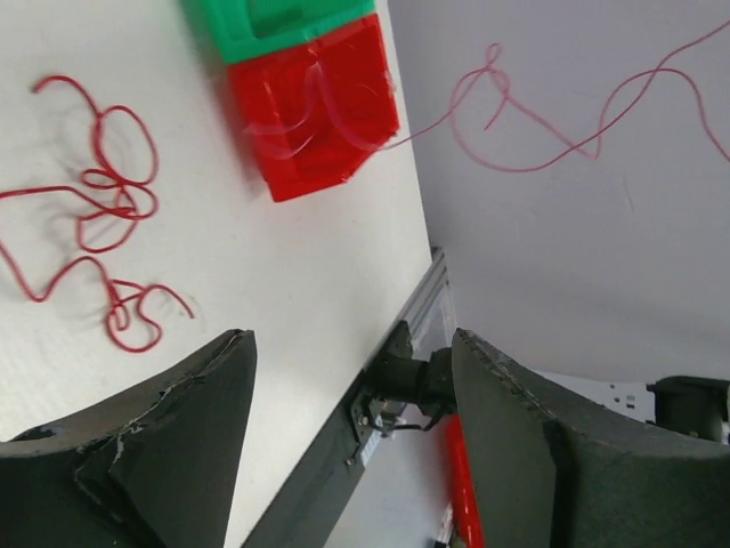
point (280, 320) behind point (157, 409) (depth) (cm) = 41.1
closest to lens, point (674, 446) or point (305, 244) = point (674, 446)
point (570, 263) distance from viewpoint (cm) = 82.3
point (146, 70) depth (cm) = 34.8
